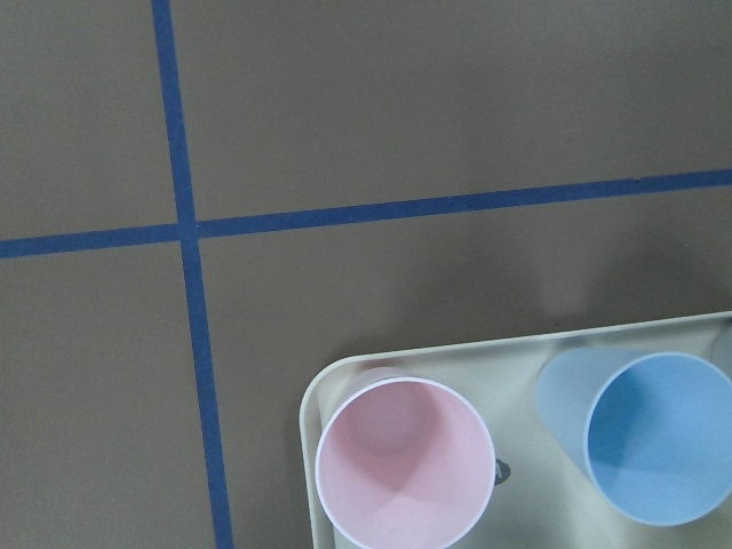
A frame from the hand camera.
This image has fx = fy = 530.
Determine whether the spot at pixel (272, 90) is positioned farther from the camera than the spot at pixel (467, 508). Yes.
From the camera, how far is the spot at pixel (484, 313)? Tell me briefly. Somewhere near 12.3 inches.
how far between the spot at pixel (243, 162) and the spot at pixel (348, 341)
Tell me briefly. Somewhere around 4.6 inches.
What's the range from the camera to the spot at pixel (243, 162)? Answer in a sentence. The depth is 11.9 inches.
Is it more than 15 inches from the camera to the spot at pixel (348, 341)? No.
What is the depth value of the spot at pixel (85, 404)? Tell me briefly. 11.6 inches from the camera.
